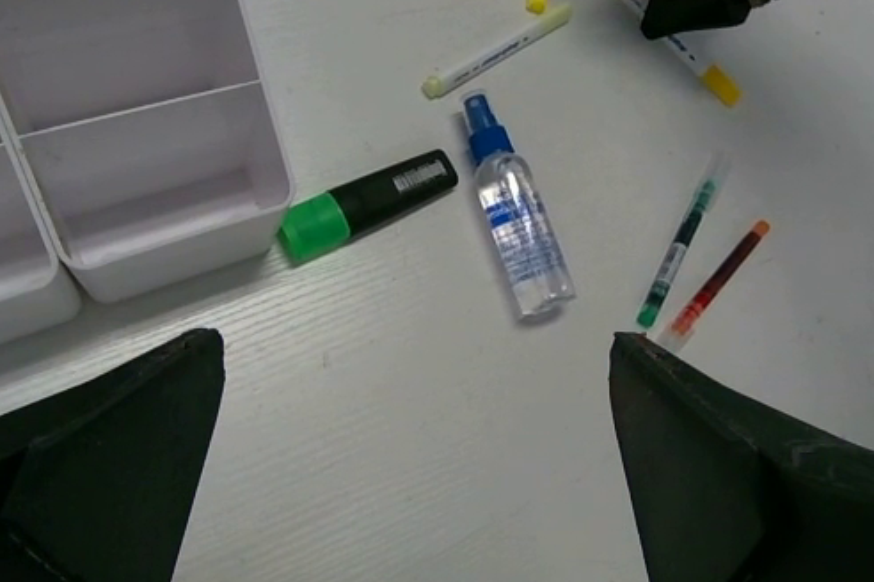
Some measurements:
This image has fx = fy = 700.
- Tool tip moves 35 cm along its heading. Still short of the green pen at x=706, y=194 afterwards? (yes/no)
- no
- So how far away from us is the green highlighter at x=354, y=208 in this picture?
- Somewhere near 36.2 cm.
- Fingertips to the yellow cap at x=713, y=78, what's the distance?
- Roughly 42.3 cm.
- Relative to the TCP, is the green highlighter at x=354, y=208 off to the right? (yes/no)
- no
- Operator check: the green pen at x=706, y=194 left or right of TCP?
- Looks like right.
